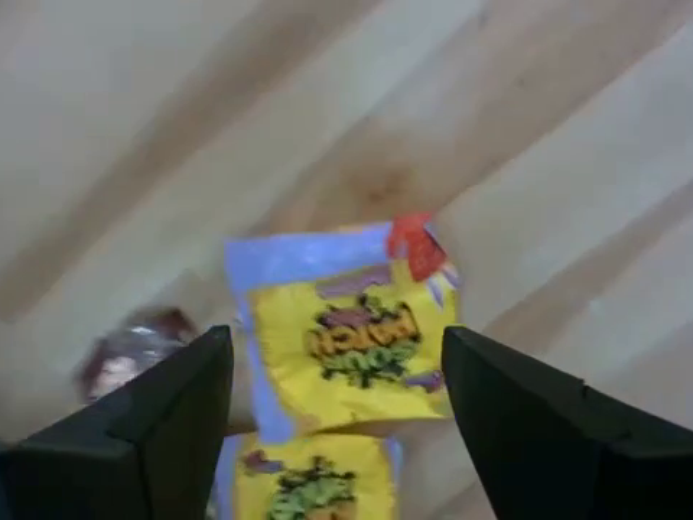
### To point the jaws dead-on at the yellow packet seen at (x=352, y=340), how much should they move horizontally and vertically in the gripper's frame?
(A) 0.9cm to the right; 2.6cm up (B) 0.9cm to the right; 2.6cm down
(B) 0.9cm to the right; 2.6cm down

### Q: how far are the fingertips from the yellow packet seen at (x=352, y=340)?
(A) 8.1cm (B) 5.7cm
(B) 5.7cm

